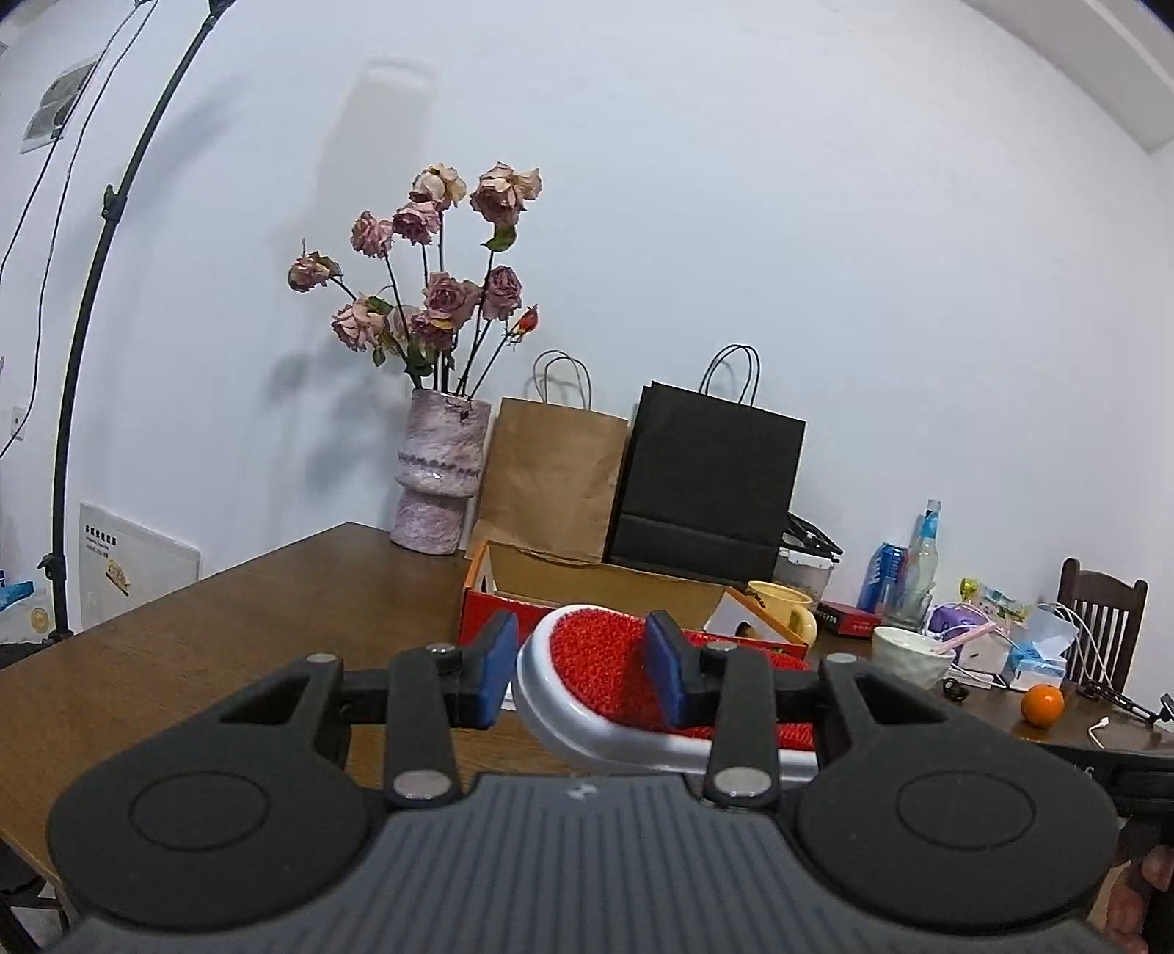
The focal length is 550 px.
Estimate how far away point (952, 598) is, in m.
0.929
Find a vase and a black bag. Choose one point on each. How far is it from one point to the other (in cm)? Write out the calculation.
Vase: at (442, 455), depth ≈ 77.7 cm
Black bag: at (706, 478), depth ≈ 79.8 cm
Difference in the image plane ≈ 38.9 cm
Depth difference = 79.8 - 77.7 = 2.1 cm
Total distance = sqrt(difference in the image plane^2 + depth difference^2) = sqrt(38.9^2 + 2.1^2) = 39.0 cm
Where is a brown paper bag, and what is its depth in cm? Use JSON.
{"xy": [552, 468], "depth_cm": 84.0}
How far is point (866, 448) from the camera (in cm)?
90.3
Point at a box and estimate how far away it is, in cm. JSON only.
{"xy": [527, 584], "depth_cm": 68.4}
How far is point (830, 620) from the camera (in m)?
0.847
